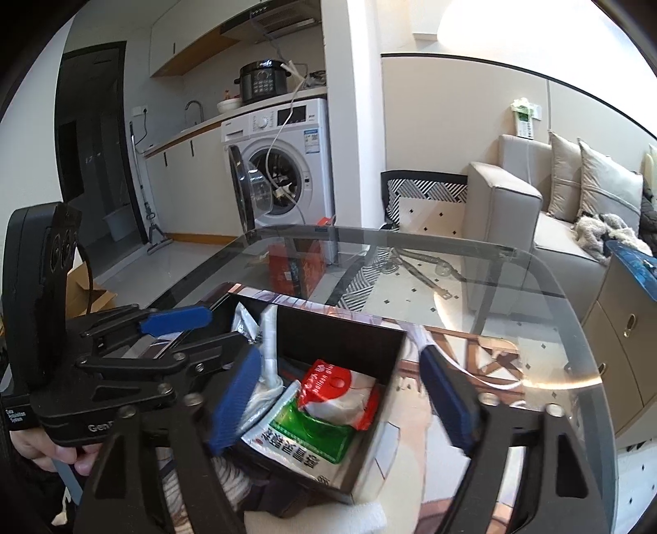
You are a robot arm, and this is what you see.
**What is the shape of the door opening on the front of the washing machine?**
Round

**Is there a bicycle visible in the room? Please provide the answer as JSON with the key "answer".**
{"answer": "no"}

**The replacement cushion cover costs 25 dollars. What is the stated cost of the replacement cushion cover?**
25 dollars

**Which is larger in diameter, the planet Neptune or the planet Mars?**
Neptune

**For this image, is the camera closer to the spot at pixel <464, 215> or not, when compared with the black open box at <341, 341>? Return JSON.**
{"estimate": false}

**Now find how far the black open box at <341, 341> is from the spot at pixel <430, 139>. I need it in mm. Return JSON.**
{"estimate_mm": 1462}

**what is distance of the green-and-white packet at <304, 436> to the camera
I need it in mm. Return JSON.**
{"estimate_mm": 165}

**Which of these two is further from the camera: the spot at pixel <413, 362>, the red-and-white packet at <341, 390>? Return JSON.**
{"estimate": "spot at pixel <413, 362>"}

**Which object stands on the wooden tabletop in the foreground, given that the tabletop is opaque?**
The tabletop is actually transparent glass; a black box is on it.

